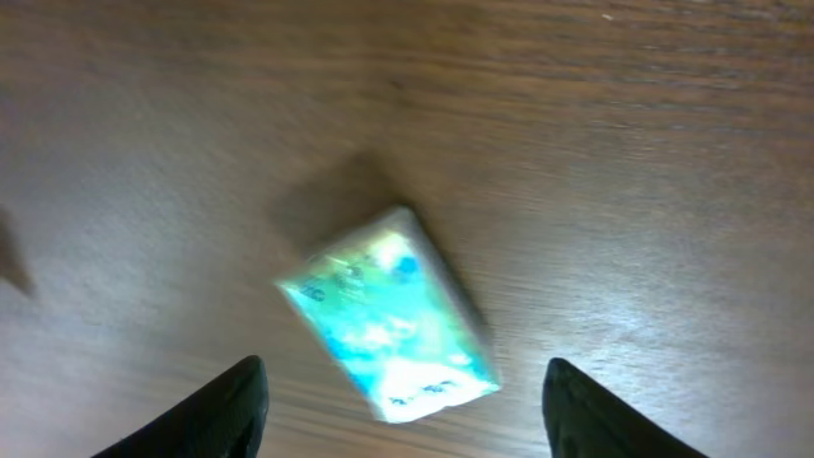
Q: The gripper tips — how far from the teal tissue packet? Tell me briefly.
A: Roughly 2.2 in.
